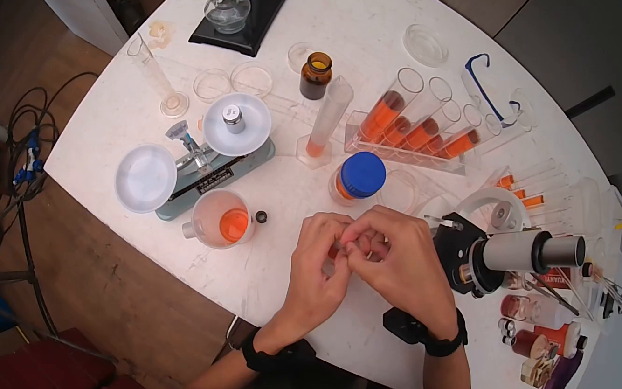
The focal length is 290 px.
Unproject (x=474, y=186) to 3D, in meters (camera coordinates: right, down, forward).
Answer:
(0.297, -0.014, 0.454)

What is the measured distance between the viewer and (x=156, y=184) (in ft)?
0.94

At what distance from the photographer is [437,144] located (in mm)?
400

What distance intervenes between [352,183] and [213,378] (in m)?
0.31

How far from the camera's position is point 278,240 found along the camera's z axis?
0.39 meters

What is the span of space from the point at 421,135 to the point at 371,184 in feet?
0.39

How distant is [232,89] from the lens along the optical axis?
0.41 m

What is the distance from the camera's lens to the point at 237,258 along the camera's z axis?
37.8 cm

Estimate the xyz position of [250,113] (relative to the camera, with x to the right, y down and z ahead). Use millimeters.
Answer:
(-69, -95, 323)

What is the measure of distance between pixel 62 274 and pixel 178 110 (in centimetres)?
119.9

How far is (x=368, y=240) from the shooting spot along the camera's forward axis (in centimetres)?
29.4

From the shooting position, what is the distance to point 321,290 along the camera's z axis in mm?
281

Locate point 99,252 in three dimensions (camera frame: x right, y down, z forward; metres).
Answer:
(-0.920, 0.262, 0.989)

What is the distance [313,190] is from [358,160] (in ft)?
0.36

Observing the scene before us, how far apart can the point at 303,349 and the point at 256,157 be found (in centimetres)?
26.9

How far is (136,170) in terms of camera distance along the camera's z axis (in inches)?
11.15

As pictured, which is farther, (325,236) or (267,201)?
(267,201)

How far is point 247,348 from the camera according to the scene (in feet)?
1.02

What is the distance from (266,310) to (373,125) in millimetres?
287
